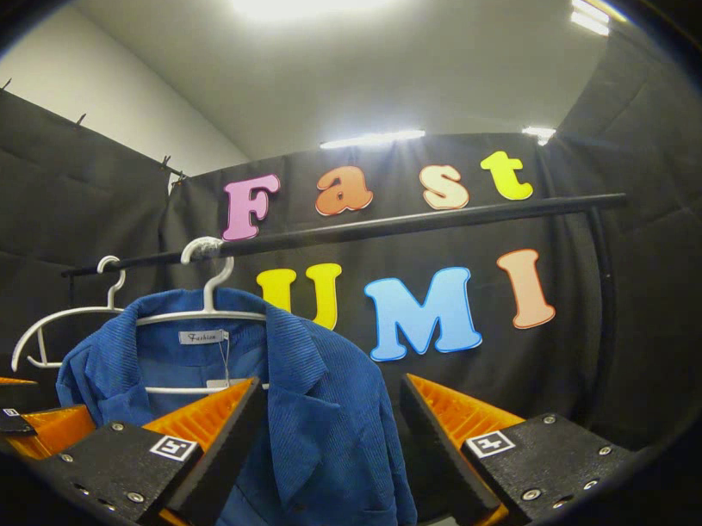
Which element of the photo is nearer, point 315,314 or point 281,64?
point 315,314

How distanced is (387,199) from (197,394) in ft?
2.970

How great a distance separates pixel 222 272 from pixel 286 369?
0.133 metres

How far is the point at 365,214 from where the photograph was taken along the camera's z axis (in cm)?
97.1

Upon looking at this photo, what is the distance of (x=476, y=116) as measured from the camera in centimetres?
220.7

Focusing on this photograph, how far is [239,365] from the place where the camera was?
0.887ft

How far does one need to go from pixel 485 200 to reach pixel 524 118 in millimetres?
2274

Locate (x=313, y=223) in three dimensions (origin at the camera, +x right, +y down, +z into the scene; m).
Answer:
(-0.137, -0.164, 0.995)

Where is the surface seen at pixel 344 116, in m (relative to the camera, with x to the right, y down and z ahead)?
(-0.042, -1.577, 2.304)

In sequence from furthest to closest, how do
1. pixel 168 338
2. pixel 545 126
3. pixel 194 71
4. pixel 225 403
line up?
pixel 545 126, pixel 194 71, pixel 168 338, pixel 225 403

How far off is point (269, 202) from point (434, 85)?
1.972 metres

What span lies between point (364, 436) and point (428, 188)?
0.923 m

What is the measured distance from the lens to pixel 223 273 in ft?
0.897

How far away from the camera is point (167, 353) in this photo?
0.229 meters

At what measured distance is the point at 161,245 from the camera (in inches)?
40.85

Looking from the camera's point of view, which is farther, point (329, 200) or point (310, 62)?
point (310, 62)

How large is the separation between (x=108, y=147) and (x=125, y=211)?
377 millimetres

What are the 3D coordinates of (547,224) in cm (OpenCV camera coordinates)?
(74.0, -15.6, 84.2)

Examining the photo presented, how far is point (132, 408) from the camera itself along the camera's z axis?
164mm

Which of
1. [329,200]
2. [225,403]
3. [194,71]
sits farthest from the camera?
[194,71]

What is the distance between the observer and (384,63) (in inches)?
64.03

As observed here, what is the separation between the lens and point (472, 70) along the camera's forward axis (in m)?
1.599

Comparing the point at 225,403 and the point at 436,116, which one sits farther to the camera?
the point at 436,116
